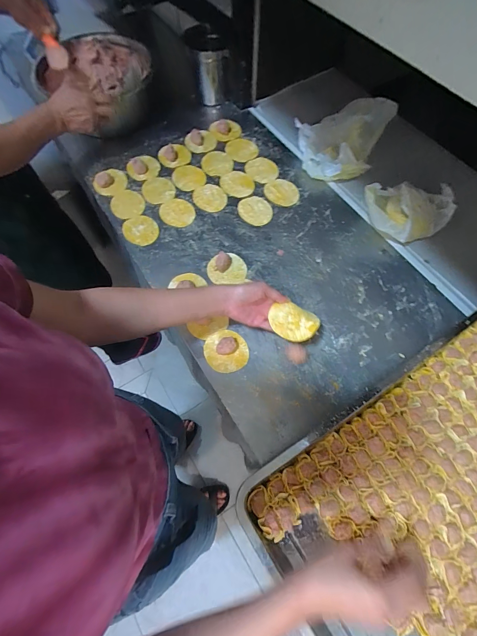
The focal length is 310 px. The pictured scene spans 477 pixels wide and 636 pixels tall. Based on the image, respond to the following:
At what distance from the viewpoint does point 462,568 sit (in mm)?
409

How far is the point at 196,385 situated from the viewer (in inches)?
52.75

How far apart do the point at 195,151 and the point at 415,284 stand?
0.61 meters

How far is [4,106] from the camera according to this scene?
1.15m

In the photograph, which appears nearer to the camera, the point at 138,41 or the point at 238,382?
the point at 238,382

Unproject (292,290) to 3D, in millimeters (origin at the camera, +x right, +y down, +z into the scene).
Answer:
(110, -56, 626)

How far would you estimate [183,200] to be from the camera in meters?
0.72

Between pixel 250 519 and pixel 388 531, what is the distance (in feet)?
0.62

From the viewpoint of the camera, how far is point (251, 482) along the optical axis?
446 millimetres

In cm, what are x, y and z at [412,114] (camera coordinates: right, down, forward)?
(39.5, -46.2, 70.2)

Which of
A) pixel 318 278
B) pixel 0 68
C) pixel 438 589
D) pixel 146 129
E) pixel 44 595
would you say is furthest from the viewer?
pixel 0 68

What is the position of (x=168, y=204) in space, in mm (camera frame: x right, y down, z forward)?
(-163, -265, 722)

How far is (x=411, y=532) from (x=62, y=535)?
0.45 meters

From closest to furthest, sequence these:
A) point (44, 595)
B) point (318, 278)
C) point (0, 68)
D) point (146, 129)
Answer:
point (44, 595) < point (318, 278) < point (146, 129) < point (0, 68)

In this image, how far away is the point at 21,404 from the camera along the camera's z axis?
0.20 m

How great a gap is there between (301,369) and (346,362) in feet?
0.27

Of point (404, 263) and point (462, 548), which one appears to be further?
point (404, 263)

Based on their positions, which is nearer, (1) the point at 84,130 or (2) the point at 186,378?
(1) the point at 84,130

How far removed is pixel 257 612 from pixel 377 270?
1.884ft

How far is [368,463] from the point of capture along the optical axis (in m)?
0.46

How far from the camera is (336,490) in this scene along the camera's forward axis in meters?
0.45

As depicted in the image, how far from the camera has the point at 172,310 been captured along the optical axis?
46.7cm

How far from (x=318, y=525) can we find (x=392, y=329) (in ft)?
1.17
